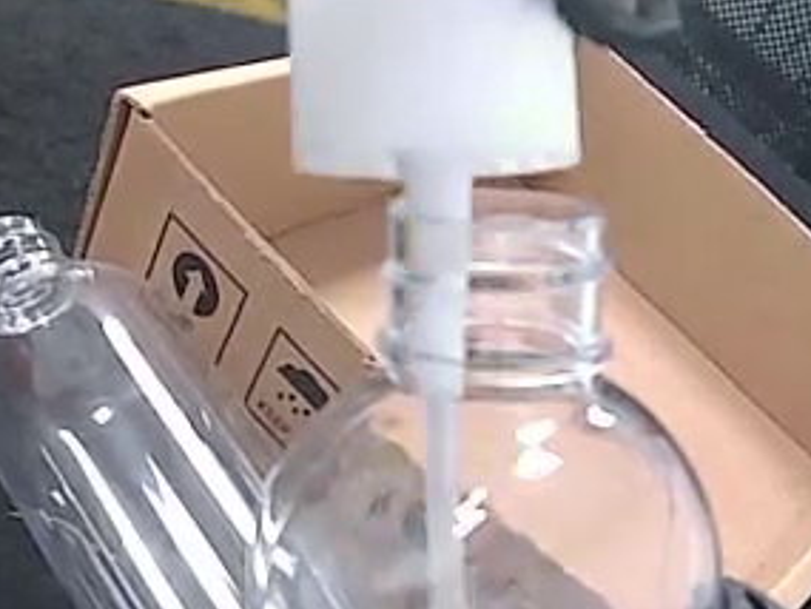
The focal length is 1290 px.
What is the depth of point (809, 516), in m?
0.326
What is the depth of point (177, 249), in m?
0.256
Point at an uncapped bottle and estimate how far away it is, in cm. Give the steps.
Pixel: (81, 399)
Endpoints: (6, 488), (200, 364)
Apparent span = √((200 − 6)² + (488 − 364)²) = 230 px
True span ≈ 4.2 cm
Distance from the camera = focal length × true span / apparent span = 1290 × 4.2 / 230 = 23.6 cm
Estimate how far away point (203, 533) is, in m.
0.217
